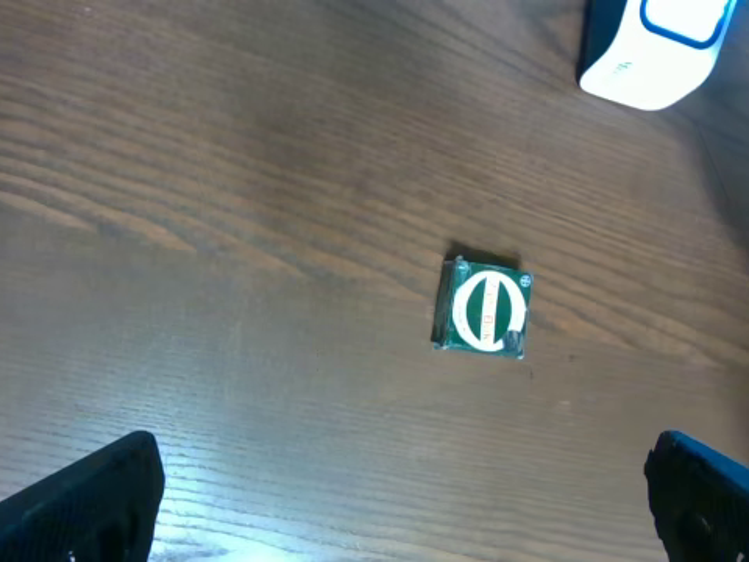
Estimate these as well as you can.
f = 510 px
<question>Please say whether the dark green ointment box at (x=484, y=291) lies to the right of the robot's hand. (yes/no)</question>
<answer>Yes</answer>
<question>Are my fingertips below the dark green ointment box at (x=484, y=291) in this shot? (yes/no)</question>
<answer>Yes.</answer>
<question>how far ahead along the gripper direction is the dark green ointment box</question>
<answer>That'd be 25.0 cm.</answer>
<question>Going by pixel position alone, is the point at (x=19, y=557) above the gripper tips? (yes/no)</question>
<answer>No.</answer>
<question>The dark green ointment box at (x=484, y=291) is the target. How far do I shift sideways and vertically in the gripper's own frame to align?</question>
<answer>Move the gripper 5.9 cm to the right and 9.1 cm down.</answer>
